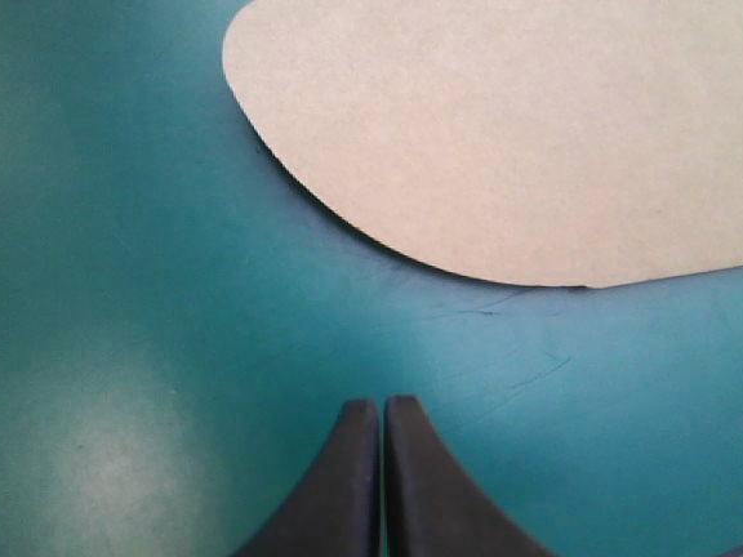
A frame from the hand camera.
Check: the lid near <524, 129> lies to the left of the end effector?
no
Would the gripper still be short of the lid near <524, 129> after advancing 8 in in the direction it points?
no
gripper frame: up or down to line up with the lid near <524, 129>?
up
